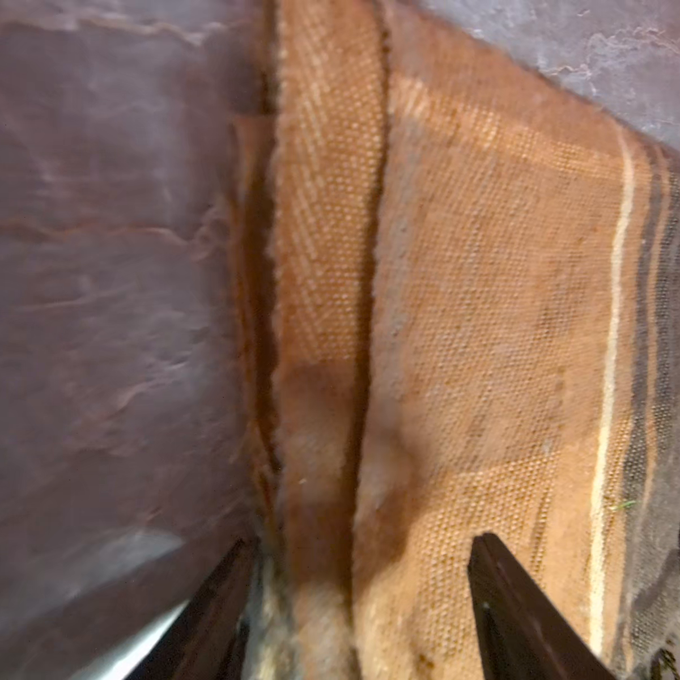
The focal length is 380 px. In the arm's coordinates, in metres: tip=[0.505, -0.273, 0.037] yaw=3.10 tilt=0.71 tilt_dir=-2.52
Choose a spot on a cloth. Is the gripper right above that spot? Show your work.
Cloth: pixel (490, 322)
Where the gripper would land: (368, 552)
Error right in the image ~ 0.036 m
Error up in the image ~ 0.054 m
Image right, in the arm's axes = (cos(yaw), sin(yaw)) = (cos(3.10), sin(3.10)) = (-0.999, 0.042)
Image up, in the arm's axes = (-sin(yaw), cos(yaw)) = (-0.042, -0.999)
Move = error right * image right + error up * image up = 0.036 * (-0.999, 0.042) + 0.054 * (-0.042, -0.999) = (-0.038, -0.052) m
Target = tip + move = (0.505, -0.273) + (-0.038, -0.052) = (0.467, -0.325) m
Distance to move = sqrt((-0.038)**2 + (-0.052)**2) = 0.064 m
Lined up (within 0.02 m)? 0.064 >= 0.02, so no
